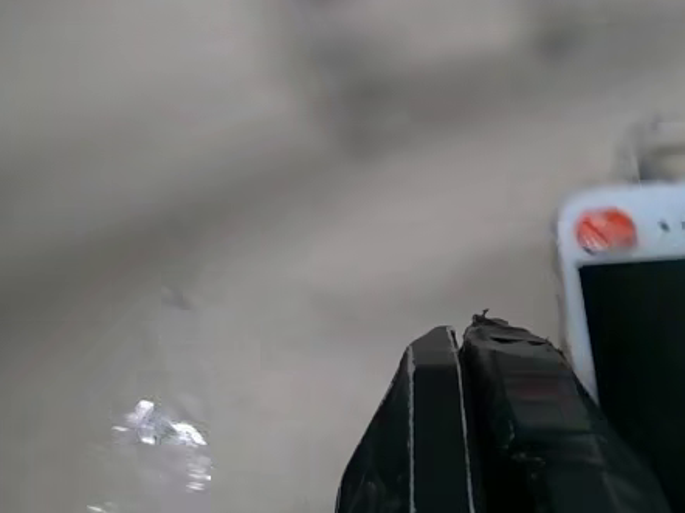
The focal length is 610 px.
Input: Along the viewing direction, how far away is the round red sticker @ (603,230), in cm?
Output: Somewhere near 12.0cm.
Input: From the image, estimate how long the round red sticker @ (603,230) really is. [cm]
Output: Best guess, 1.2cm.
